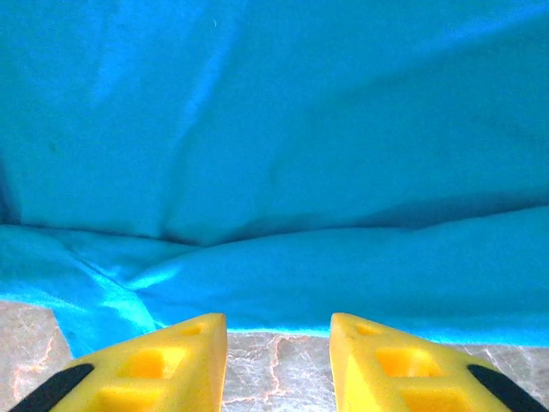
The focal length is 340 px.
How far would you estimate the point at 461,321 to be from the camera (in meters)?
0.135

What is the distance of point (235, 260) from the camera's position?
175 millimetres

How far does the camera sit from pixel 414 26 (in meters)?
0.125

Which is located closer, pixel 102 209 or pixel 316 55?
pixel 316 55

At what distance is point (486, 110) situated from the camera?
0.397 feet

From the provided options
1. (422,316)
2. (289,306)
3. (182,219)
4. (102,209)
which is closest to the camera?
(422,316)

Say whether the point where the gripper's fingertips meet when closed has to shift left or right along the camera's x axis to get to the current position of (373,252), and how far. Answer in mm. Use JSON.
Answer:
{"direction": "right", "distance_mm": 42}

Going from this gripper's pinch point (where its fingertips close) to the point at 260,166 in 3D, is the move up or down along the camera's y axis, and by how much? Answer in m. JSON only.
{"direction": "up", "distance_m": 0.054}

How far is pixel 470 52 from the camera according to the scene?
11.9 cm

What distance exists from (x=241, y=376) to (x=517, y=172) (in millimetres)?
206

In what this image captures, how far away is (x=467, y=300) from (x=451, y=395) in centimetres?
9.0

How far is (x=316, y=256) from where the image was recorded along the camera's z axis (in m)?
0.158

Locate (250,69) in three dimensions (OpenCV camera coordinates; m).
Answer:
(-0.013, -0.063, 0.156)

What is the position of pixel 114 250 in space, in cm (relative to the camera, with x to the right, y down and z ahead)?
(-10.5, 3.0, 21.5)

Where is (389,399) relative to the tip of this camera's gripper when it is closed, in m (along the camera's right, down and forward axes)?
(0.018, -0.004, -0.040)

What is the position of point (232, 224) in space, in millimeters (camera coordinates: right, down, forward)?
(-25, 12, 184)

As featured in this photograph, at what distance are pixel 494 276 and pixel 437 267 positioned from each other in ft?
0.068

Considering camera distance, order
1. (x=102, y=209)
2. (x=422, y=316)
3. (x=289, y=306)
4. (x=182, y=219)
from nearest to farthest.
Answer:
(x=422, y=316), (x=289, y=306), (x=182, y=219), (x=102, y=209)

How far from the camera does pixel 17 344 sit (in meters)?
0.362

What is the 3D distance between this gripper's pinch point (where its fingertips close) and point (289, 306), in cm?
7.2

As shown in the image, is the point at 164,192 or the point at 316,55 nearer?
the point at 316,55

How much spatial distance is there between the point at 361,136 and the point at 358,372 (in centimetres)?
10.0

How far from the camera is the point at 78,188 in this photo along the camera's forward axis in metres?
0.230

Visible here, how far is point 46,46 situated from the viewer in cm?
20.7

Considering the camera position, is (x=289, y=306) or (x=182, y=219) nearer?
(x=289, y=306)

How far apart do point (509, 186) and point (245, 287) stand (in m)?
0.125

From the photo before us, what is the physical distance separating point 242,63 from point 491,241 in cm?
13.1
